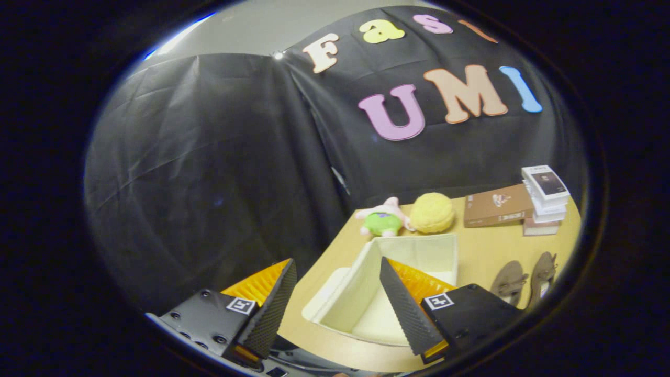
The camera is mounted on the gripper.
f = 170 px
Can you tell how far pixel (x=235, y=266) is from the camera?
In camera coordinates, pixel (x=235, y=266) has a depth of 46.5 cm.
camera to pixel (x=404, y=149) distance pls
Pixel (x=404, y=149) appears at a camera distance of 85.0 cm.
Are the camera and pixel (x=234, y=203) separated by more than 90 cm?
No
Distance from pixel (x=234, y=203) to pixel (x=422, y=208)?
Pixel (x=422, y=208) and pixel (x=234, y=203) sit about 66.0 cm from each other.
